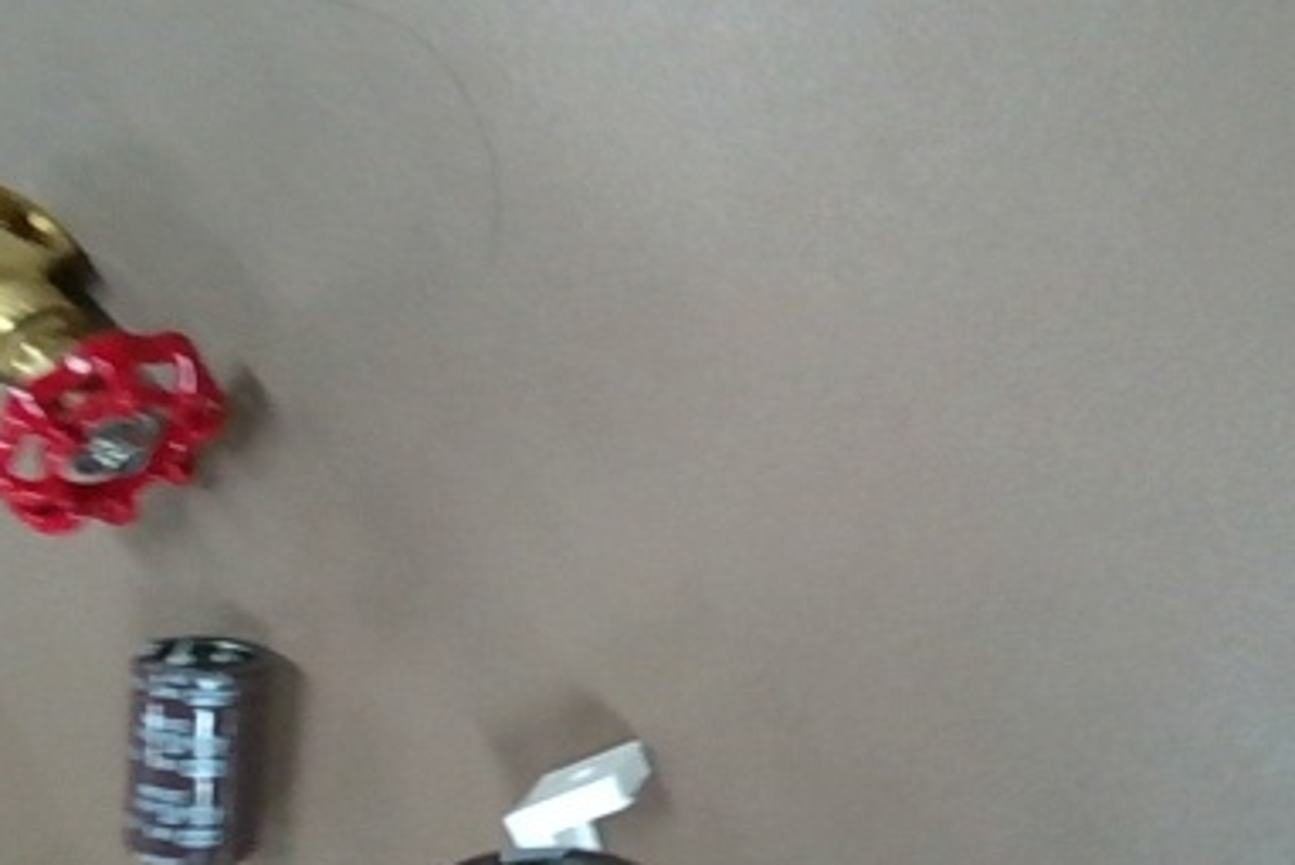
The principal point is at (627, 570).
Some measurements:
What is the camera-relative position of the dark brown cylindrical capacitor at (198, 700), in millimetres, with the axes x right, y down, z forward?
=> (-92, 28, 280)
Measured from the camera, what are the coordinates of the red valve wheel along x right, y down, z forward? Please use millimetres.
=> (-101, -29, 260)
